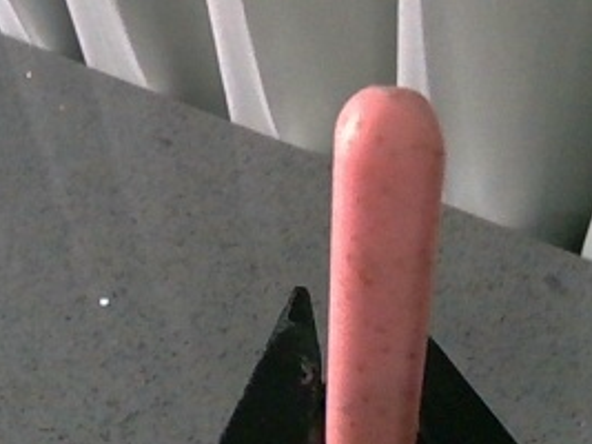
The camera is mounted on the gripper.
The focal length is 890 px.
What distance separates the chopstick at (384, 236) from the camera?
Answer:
Roughly 68 millimetres from the viewpoint.
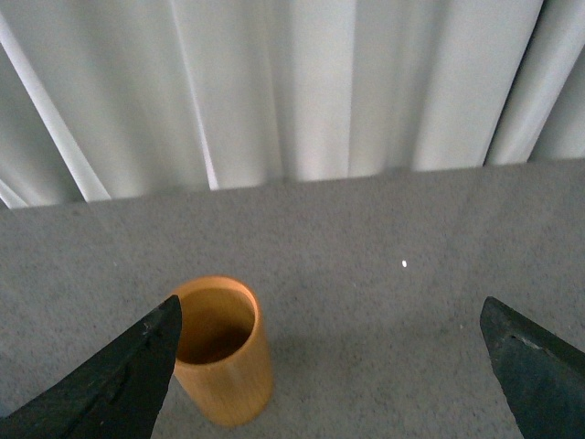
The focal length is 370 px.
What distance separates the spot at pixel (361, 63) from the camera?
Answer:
Roughly 456 millimetres from the viewpoint.
